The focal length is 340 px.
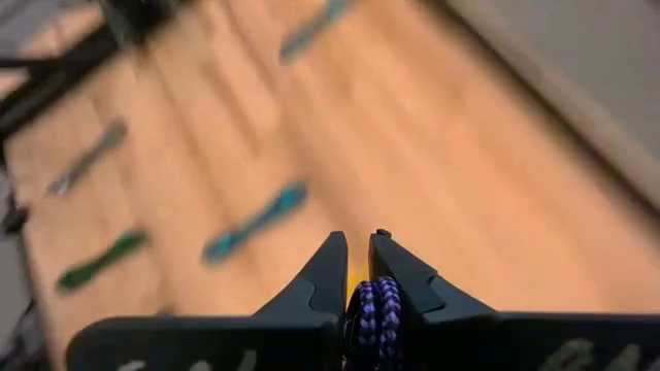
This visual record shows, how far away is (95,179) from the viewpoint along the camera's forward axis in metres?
0.543

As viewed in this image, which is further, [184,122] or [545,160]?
[184,122]

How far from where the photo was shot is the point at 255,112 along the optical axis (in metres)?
0.488

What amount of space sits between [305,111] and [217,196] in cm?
17.3

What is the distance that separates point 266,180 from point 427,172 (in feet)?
0.692

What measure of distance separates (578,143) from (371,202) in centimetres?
23.6

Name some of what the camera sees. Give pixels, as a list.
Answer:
- purple cable [372, 307]

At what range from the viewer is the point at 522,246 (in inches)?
13.99

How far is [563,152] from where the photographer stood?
0.366 meters

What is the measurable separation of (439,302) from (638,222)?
0.399m

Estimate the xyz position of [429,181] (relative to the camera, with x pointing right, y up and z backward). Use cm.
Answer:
(12.2, 0.7, -39.7)

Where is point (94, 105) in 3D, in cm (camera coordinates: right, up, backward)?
(-41.2, 14.5, -58.5)

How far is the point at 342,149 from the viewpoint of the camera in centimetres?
43.6

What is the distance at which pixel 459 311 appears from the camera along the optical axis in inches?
2.32

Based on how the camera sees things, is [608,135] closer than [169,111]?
Yes

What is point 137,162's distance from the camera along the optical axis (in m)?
0.527

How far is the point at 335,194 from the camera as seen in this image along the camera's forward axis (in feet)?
1.394

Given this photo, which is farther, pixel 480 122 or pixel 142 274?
pixel 142 274
